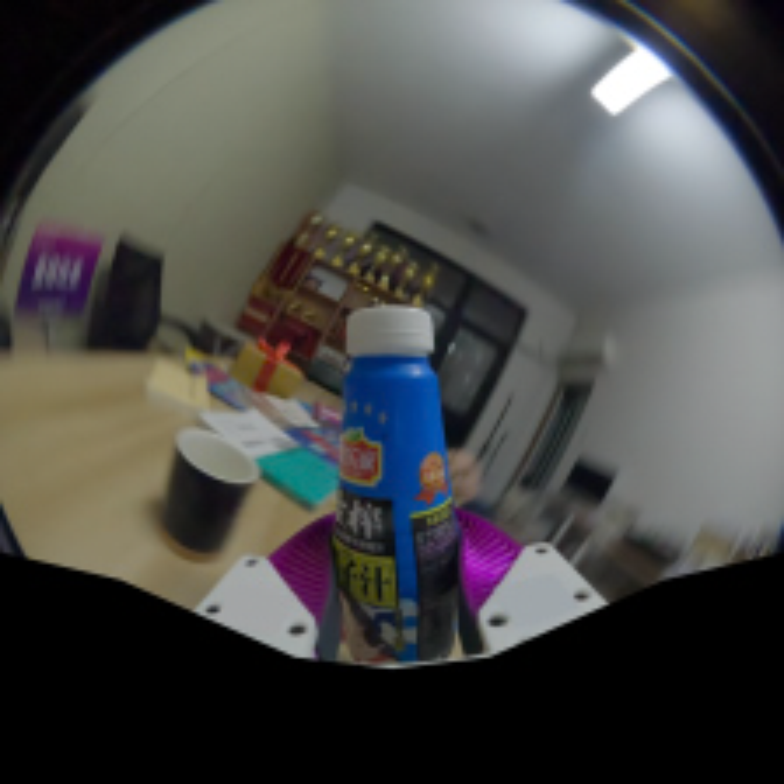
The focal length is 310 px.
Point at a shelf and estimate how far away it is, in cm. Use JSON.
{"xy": [351, 274], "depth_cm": 328.7}
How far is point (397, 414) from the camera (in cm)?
9.3
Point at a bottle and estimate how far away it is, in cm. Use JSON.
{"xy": [386, 474], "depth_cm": 9.2}
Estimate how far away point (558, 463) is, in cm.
298.2
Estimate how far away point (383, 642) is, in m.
0.09
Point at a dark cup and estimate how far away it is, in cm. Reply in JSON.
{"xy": [208, 491], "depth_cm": 19.1}
